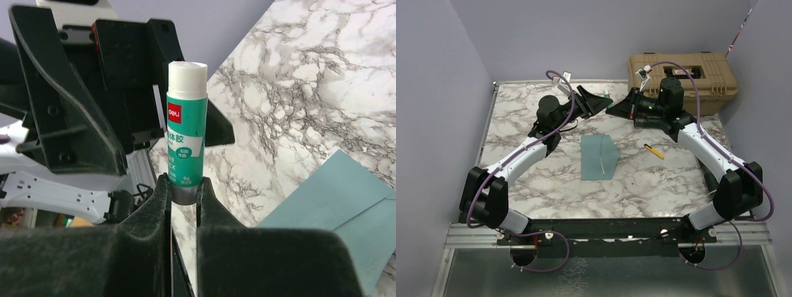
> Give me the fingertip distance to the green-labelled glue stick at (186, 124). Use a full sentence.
The distance separating the green-labelled glue stick at (186, 124) from the fingertips is 49 mm.
